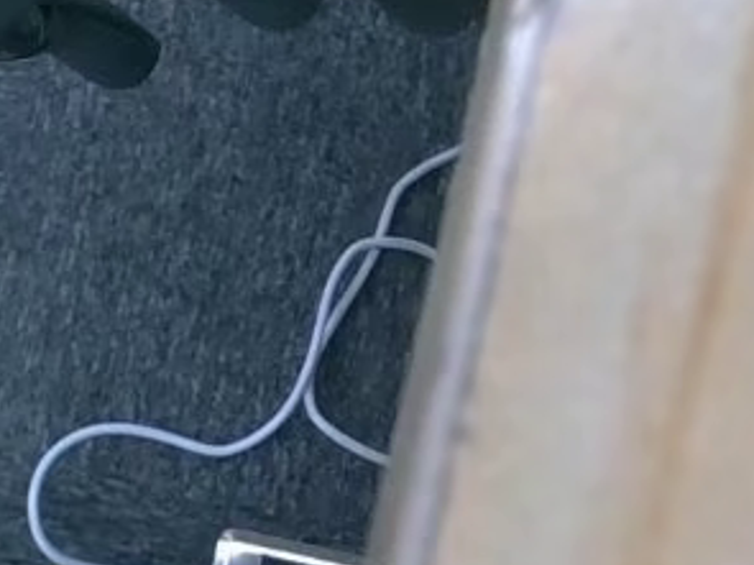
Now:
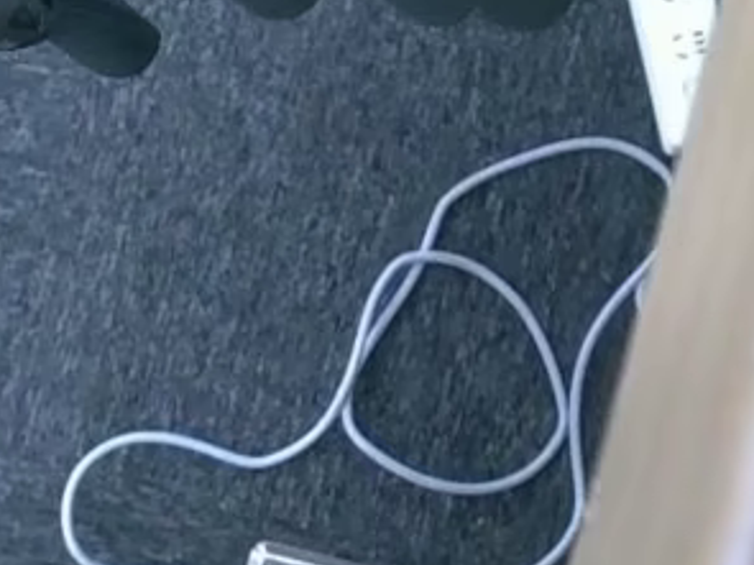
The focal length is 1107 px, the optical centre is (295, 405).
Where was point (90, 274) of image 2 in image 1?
[50, 271]
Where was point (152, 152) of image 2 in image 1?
[107, 149]
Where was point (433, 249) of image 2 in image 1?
[388, 235]
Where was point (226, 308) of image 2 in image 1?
[185, 299]
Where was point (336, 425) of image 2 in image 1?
[298, 411]
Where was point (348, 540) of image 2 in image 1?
[316, 524]
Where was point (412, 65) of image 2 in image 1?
[361, 58]
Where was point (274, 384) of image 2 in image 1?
[236, 373]
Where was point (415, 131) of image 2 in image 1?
[365, 122]
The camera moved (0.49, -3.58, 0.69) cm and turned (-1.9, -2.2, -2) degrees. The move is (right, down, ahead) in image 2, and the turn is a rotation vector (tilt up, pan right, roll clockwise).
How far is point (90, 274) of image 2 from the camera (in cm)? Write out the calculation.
In image 1: (50, 271)
Lens distortion: small
With the camera's turn undone = (50, 271) rotated by (1.9, 2.2, 2) degrees = (99, 227)
Shift in y = 227 - 274 = -47 px
Pixels from centre = 227 - 405 = -178 px
Depth = (focal length * move down - pixels from centre * move ahead) / shift = (1107 * (-3.58) - (-178) * 0.69) / (-47) = (-3963.06 - (-122.82)) / (-47) = -3840.24 / (-47) = 81.7 cm
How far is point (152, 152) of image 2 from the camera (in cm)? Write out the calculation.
In image 1: (107, 149)
Lens distortion: small
With the camera's turn undone = (107, 149) rotated by (1.9, 2.2, 2) degrees = (159, 106)
Shift in y = 106 - 152 = -46 px
Pixels from centre = 106 - 405 = -299 px
Depth = (focal length * move down - pixels from centre * move ahead) / shift = (1107 * (-3.58) - (-299) * 0.69) / (-46) = (-3963.06 - (-206.31)) / (-46) = -3756.75 / (-46) = 81.7 cm
